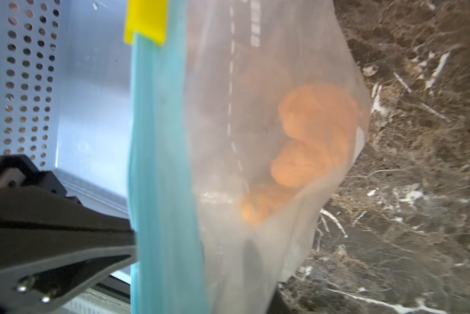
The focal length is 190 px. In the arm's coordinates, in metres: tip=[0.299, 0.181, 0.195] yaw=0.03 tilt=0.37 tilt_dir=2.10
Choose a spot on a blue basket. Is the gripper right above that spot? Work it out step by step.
Blue basket: pixel (60, 54)
Where the gripper would land: (246, 164)
Gap right in the picture ≈ -0.283 m
Gap up in the picture ≈ 0.149 m
Picture right, in the arm's axes = (cos(yaw), sin(yaw)) = (cos(0.03), sin(0.03)) = (1.000, 0.030)
Picture up, in the arm's axes = (-sin(yaw), cos(yaw)) = (-0.030, 1.000)
Move = gap right * picture right + gap up * picture up = -0.283 * (1.000, 0.030) + 0.149 * (-0.030, 1.000) = (-0.287, 0.141) m
Target = tip + move = (0.299, 0.181) + (-0.287, 0.141) = (0.012, 0.322) m
Distance to move = sqrt((-0.287)^2 + 0.141^2) = 0.320 m
Lined up (within 0.02 m)? 0.320 >= 0.02, so no
